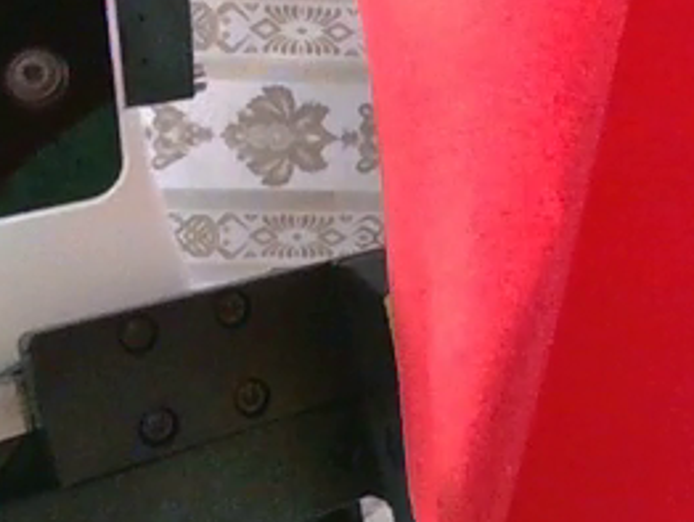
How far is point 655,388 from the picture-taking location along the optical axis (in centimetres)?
14.6

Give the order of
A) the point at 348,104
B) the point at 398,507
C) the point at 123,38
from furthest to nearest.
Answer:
1. the point at 348,104
2. the point at 398,507
3. the point at 123,38

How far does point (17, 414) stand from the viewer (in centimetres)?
16.4

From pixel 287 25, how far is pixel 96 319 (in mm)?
531

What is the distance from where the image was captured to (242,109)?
0.686 metres

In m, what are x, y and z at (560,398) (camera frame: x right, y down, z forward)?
(0.030, 0.019, 0.144)

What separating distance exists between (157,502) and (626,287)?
80 millimetres

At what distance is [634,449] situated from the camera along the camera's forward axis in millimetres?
146

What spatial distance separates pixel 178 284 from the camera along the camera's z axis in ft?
0.573

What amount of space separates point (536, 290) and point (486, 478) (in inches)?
0.60

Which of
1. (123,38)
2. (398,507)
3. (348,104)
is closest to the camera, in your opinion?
(123,38)

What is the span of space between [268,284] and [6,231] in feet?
0.134

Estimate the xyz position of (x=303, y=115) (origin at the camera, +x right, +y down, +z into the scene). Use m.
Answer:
(-0.028, -0.097, 0.690)

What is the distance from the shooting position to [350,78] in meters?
0.683

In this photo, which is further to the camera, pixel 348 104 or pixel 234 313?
pixel 348 104

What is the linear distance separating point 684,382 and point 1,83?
10.6 cm

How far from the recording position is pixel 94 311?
6.70 inches

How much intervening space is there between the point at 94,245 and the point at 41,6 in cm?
3.8

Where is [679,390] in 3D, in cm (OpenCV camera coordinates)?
(4.8, 1.9, 14.6)

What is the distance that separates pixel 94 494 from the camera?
6.43 inches

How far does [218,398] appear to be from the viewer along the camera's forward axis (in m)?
0.169
